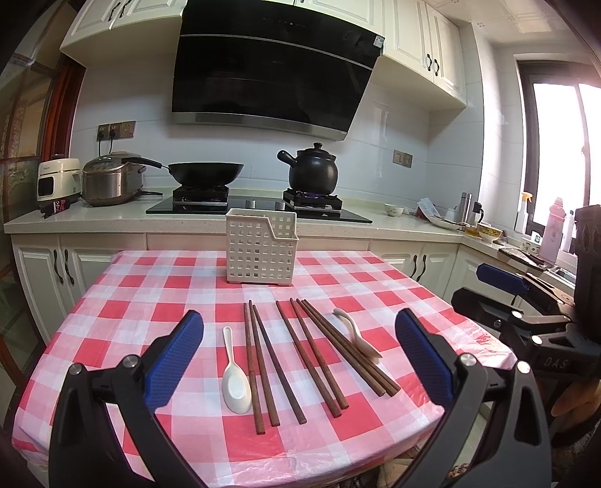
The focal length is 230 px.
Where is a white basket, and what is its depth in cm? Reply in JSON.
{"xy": [261, 238], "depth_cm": 45.3}
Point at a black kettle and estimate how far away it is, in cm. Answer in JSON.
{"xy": [314, 172], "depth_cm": 89.5}
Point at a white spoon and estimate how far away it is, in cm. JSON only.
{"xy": [234, 383], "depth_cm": 21.9}
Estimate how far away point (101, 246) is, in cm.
52.7
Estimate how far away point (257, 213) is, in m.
0.513
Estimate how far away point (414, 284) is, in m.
0.575
